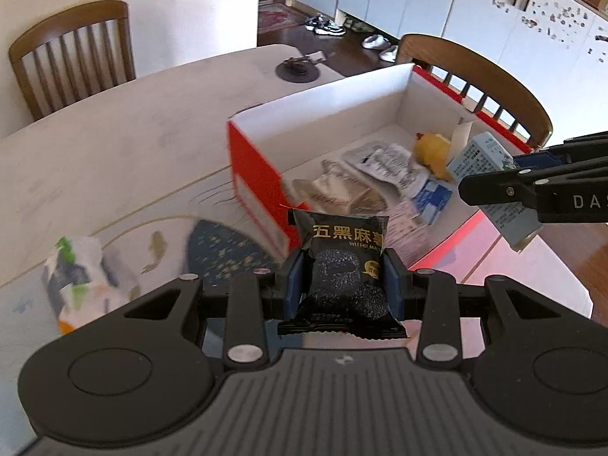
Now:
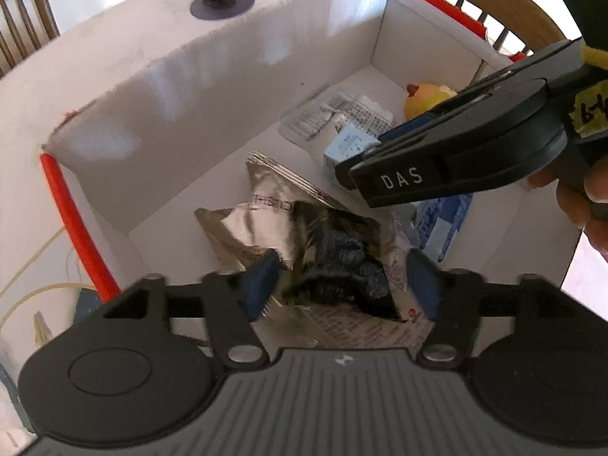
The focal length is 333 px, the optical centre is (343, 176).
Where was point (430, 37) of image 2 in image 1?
[431, 104]
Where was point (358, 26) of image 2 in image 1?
[389, 97]
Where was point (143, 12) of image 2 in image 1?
[240, 67]
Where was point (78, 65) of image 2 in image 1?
[193, 92]
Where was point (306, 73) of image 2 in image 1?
[358, 120]
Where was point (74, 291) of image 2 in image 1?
[194, 220]
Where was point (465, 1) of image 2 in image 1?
[471, 86]
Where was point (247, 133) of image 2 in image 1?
[321, 149]
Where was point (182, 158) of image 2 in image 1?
[286, 152]
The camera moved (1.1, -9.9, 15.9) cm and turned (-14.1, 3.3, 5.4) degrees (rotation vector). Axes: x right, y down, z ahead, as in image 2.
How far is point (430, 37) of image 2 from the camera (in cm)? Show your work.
Match in image 1: (431, 104)
Lens distortion: too large to triangulate
Depth by eye ≈ 24.0 cm
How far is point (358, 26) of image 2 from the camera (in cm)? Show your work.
Match in image 1: (389, 97)
Lens distortion: too large to triangulate
Depth by eye ≈ 24.7 cm
